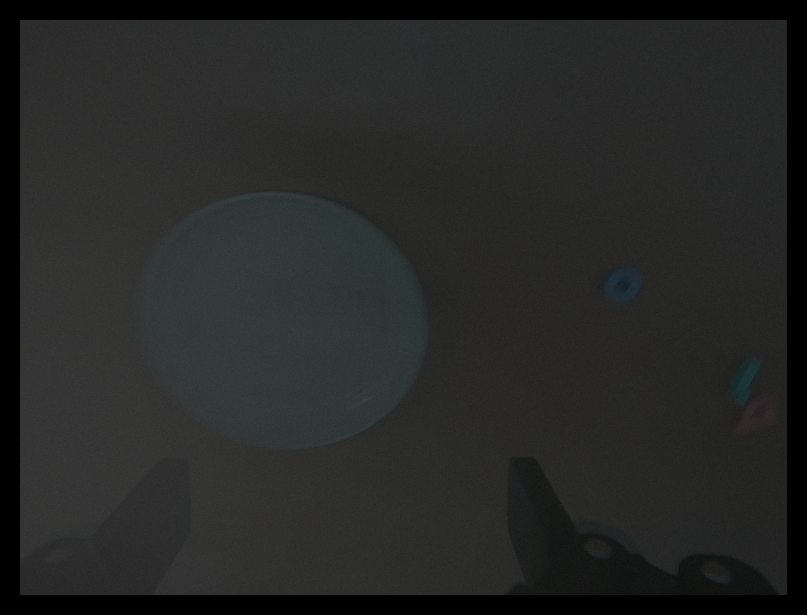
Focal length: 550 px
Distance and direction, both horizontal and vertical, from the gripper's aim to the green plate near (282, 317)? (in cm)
6.5 centimetres left; 0.2 centimetres up
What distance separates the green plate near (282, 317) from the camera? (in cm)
40.0 centimetres
